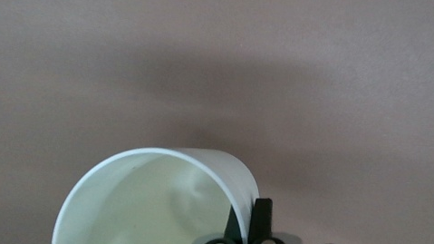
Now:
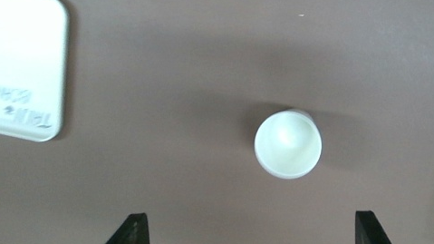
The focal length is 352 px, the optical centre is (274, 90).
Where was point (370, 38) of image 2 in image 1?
[358, 20]
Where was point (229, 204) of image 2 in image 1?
out of view
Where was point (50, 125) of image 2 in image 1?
out of view
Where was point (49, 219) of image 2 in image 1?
out of view
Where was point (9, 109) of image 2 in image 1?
out of view
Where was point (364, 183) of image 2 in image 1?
out of view
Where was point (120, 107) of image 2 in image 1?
out of view
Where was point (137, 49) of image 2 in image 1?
out of view
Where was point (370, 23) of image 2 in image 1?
out of view
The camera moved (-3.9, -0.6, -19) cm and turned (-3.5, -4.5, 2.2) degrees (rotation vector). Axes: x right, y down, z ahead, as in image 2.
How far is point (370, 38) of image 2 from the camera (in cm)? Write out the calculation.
Same point in image 1: (358, 20)
Lens distortion: small
With the camera's turn undone = (358, 20) rotated by (3.5, 4.5, -2.2) degrees = (386, -8)
Disparity in y = -8 - 38 = -46 px
Pixels from centre = -8 - 90 = -98 px
Depth = (focal length * move down - pixels from centre * move ahead) / disparity = (352 * (-0.6) - (-98) * (-19)) / (-46) = (-211.2 - 1862) / (-46) = -2073.2 / (-46) = 45.1 cm
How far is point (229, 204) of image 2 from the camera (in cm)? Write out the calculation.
Same point in image 1: out of view, so can't triangulate
Depth by eye: about 50.7 cm
